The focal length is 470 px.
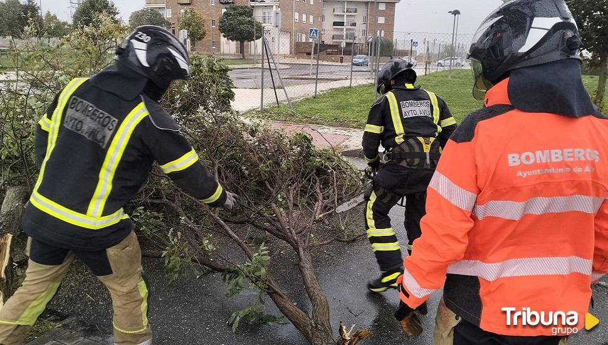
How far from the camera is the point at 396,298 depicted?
146 inches

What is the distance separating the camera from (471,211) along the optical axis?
1.60 metres

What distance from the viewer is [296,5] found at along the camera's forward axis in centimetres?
5909

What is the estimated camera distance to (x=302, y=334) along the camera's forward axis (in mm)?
3012

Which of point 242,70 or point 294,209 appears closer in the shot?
point 294,209

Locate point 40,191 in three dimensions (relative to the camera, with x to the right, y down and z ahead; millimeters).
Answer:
(-1299, 94, 2314)

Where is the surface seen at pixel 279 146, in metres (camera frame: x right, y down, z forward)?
(-0.25, -0.27, 4.79)

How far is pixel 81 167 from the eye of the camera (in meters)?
2.26

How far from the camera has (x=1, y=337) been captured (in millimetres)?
2373

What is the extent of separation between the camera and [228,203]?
269 cm

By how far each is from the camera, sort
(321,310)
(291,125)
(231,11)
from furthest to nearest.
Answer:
(231,11), (291,125), (321,310)

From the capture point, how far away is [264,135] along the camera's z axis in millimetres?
4820

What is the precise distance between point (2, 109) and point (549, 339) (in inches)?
163

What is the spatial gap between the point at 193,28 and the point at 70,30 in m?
41.9

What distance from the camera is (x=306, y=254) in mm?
3592

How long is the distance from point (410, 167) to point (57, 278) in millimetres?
2391

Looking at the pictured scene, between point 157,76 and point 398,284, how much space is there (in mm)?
1546

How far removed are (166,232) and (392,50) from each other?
21621 mm

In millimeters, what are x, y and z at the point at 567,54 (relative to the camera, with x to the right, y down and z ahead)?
(867, -389, 1545)

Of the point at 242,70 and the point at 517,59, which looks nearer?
the point at 517,59

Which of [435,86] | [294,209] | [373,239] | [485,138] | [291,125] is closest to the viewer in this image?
[485,138]

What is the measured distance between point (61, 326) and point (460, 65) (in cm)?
3513

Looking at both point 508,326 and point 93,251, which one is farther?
point 93,251
